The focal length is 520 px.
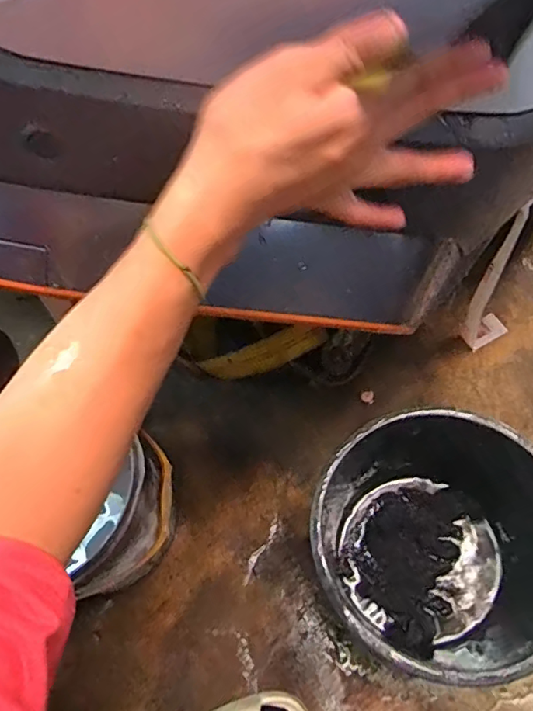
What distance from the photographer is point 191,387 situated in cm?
81.8

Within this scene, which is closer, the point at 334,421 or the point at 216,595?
the point at 216,595

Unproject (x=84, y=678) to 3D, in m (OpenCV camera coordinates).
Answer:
(-0.231, 0.410, 0.663)

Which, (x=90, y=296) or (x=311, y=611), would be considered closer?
(x=90, y=296)

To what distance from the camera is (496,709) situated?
2.007 ft

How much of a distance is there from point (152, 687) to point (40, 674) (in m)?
0.475

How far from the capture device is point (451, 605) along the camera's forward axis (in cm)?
63.2

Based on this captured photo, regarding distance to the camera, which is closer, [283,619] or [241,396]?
[283,619]

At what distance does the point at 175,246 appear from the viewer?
262 millimetres

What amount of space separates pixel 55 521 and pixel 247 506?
0.484 metres

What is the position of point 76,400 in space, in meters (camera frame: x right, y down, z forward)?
(-0.100, 0.024, 0.280)

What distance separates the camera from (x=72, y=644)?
678 millimetres

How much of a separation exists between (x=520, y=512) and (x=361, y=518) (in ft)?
0.657

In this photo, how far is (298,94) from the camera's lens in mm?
240

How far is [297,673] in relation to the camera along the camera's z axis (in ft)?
2.119

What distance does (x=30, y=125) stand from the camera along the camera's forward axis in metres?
0.308

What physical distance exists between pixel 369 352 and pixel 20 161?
56.5 cm

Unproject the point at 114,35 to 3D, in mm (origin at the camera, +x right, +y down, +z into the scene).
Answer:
(-80, -170, 284)

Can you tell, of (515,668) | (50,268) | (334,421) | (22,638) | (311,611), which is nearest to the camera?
(22,638)

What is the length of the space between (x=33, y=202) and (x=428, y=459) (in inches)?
22.78

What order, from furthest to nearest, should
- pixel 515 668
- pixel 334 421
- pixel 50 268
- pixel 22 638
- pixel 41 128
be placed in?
pixel 334 421 → pixel 515 668 → pixel 50 268 → pixel 41 128 → pixel 22 638

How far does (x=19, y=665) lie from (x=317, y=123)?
0.294 metres

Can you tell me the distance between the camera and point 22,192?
1.116 feet
